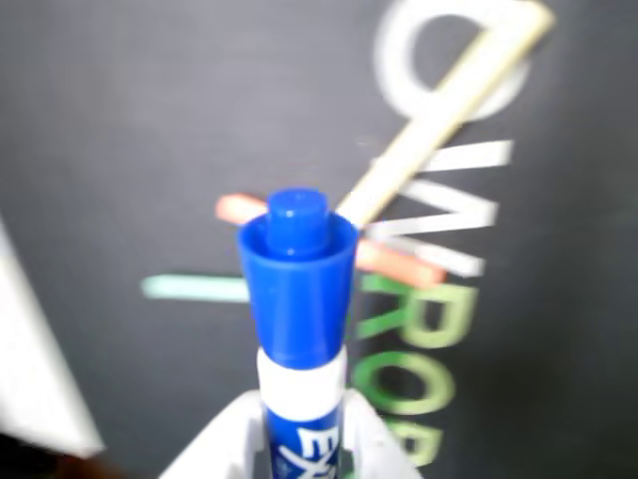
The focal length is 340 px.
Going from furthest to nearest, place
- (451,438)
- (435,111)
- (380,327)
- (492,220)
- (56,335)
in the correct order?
(56,335) → (451,438) → (380,327) → (492,220) → (435,111)

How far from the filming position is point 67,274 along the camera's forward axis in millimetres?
170

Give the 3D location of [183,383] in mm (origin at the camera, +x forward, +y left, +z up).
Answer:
(193, 74, -77)

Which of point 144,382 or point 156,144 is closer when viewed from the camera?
point 156,144

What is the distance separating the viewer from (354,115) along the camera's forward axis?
4.48 inches

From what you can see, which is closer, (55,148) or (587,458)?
(55,148)

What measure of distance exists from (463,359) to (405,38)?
12.7 cm

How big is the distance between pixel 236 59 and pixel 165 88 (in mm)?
28

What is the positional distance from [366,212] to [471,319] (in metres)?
0.07

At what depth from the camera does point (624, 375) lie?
0.14 metres

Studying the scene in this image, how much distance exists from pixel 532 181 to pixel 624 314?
6.7cm

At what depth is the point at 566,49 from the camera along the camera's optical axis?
0.319 ft

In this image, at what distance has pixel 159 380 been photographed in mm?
196

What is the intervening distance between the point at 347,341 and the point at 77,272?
134mm

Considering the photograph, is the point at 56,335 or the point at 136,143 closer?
the point at 136,143

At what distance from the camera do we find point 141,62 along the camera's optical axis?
116mm

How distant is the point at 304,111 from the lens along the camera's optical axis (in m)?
0.12

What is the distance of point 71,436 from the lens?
0.805ft

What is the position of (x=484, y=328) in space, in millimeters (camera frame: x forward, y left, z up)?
(142, -69, -35)

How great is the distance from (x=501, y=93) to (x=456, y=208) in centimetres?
3.8

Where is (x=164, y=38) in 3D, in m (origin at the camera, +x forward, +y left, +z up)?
(0.111, 0.049, 0.066)

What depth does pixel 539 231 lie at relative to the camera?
4.77 inches

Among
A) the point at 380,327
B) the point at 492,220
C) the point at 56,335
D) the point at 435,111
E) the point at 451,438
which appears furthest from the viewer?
the point at 56,335
